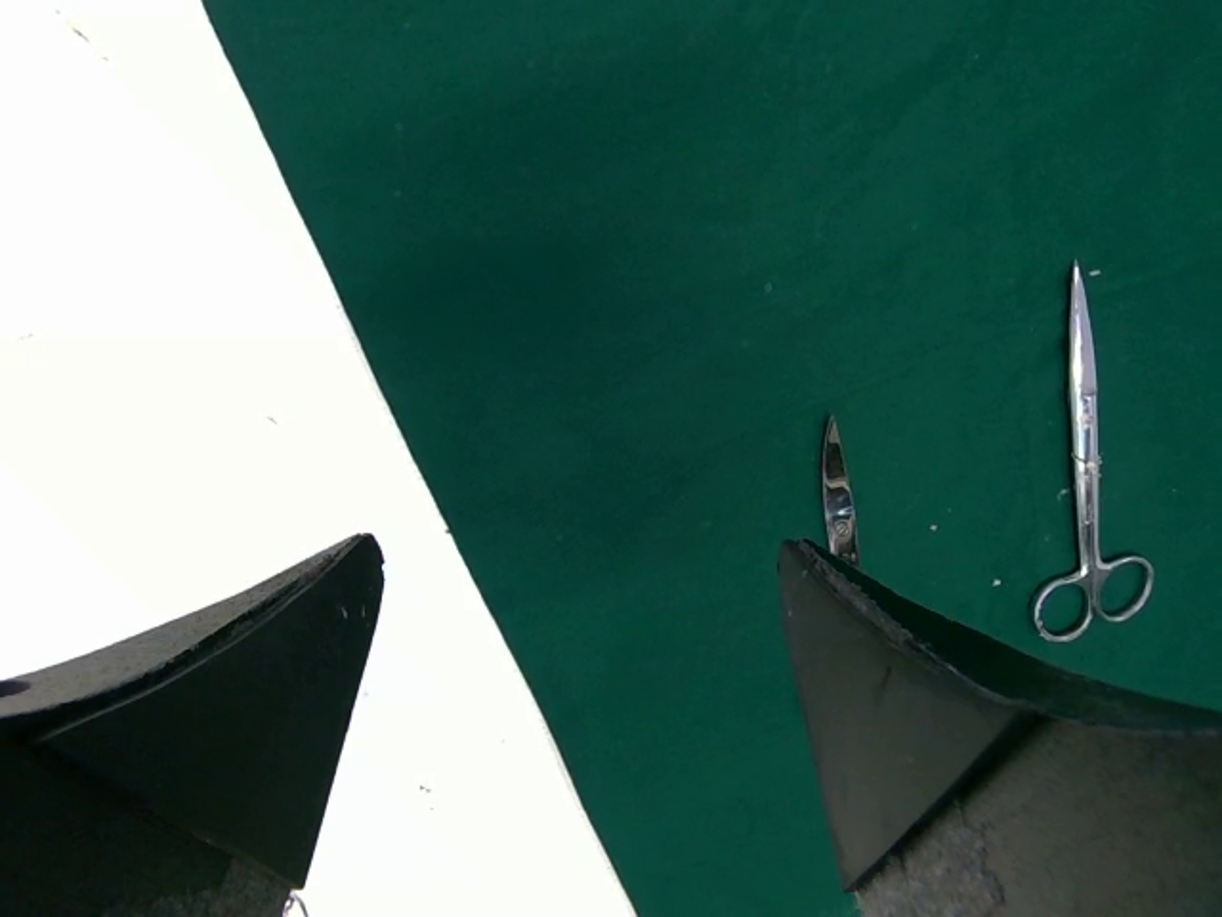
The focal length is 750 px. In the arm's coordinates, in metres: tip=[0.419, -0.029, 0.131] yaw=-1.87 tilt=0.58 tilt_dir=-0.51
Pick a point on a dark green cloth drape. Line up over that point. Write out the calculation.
Dark green cloth drape: pixel (634, 237)
Spot straight below the gripper: (550, 413)
Error right in the picture ≈ 0.028 m
Error up in the picture ≈ 0.058 m
Picture right, in the arm's axes = (cos(yaw), sin(yaw)) = (cos(-1.87), sin(-1.87)) = (-0.295, -0.956)
Picture up, in the arm's axes = (-sin(yaw), cos(yaw)) = (0.956, -0.295)
Move = error right * picture right + error up * picture up = 0.028 * (-0.295, -0.956) + 0.058 * (0.956, -0.295) = (0.047, -0.044) m
Target = tip + move = (0.419, -0.029) + (0.047, -0.044) = (0.466, -0.073) m
Distance to move = sqrt(0.047^2 + (-0.044)^2) = 0.064 m
Lined up already (within 0.02 m)? 0.064 >= 0.02, so no
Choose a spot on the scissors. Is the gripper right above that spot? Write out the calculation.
Scissors: pixel (1093, 572)
Spot straight below the gripper: (550, 413)
Error right in the picture ≈ 0.225 m
Error up in the picture ≈ -0.074 m
Picture right, in the arm's axes = (cos(yaw), sin(yaw)) = (cos(-1.87), sin(-1.87)) = (-0.295, -0.956)
Picture up, in the arm's axes = (-sin(yaw), cos(yaw)) = (0.956, -0.295)
Move = error right * picture right + error up * picture up = 0.225 * (-0.295, -0.956) + (-0.074) * (0.956, -0.295) = (-0.137, -0.193) m
Target = tip + move = (0.419, -0.029) + (-0.137, -0.193) = (0.282, -0.222) m
Distance to move = sqrt((-0.137)^2 + (-0.193)^2) = 0.237 m
Lined up (within 0.02 m)? 0.237 >= 0.02, so no
